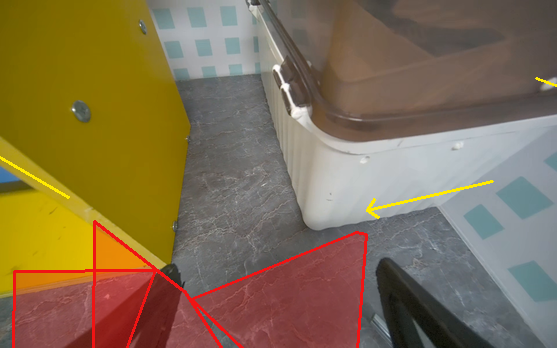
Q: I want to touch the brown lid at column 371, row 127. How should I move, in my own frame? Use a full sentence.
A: Measured from the fingertips in the gripper frame, the brown lid at column 371, row 127 lies 4.9 cm right, 6.1 cm up and 3.6 cm forward.
